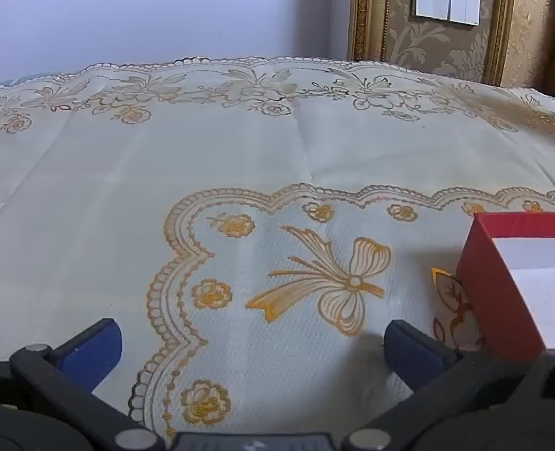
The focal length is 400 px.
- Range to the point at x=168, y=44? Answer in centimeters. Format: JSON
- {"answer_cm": 69.0}
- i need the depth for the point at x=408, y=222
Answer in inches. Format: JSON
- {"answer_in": 8.6}
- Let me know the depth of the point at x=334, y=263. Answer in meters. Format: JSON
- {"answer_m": 0.189}
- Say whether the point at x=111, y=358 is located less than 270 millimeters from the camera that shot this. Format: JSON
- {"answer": true}
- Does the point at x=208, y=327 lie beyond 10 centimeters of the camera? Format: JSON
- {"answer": true}
